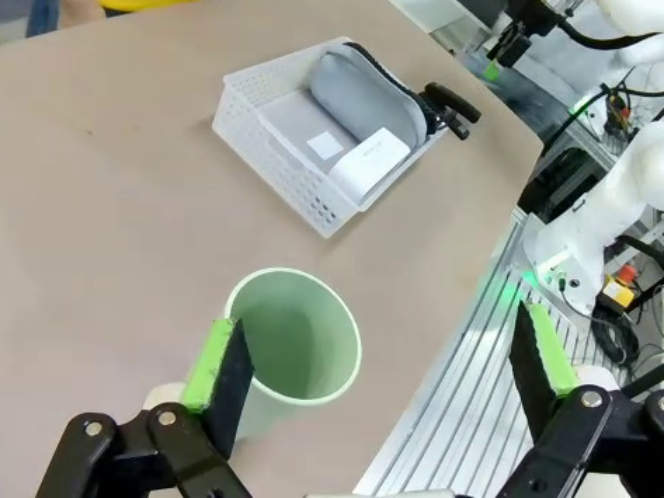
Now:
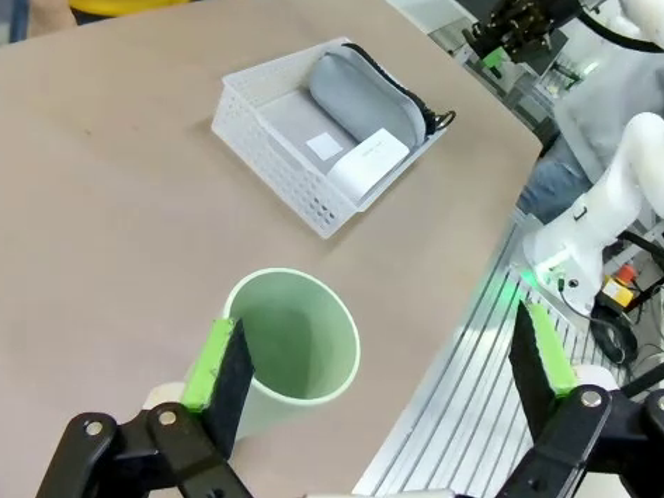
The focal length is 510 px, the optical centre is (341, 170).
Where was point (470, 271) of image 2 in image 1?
[472, 271]
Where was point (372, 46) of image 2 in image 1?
[373, 46]
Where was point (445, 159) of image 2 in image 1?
[447, 158]
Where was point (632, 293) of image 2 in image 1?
[633, 293]
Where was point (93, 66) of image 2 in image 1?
[94, 65]
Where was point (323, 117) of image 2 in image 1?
[324, 116]
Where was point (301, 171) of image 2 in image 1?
[302, 171]
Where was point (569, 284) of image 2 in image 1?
[570, 283]
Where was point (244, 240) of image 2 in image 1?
[245, 240]
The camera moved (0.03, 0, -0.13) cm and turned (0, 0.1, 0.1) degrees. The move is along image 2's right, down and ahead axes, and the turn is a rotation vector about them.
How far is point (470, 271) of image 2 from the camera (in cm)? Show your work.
Same point in image 1: (472, 271)
Lens distortion: small
Corrected for the turn = (472, 271) rotated by (0, -0.1, -0.1) degrees = (471, 271)
Disparity in x = 471 − 470 = 1 px, too small to triangulate
Depth ≈ 67.4 cm
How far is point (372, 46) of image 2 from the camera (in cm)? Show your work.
Same point in image 1: (373, 46)
Lens distortion: small
Corrected for the turn = (373, 46) rotated by (0, -0.1, -0.1) degrees = (372, 46)
Disparity in x = 372 − 372 = 0 px, too small to triangulate
Depth ≈ 97.1 cm
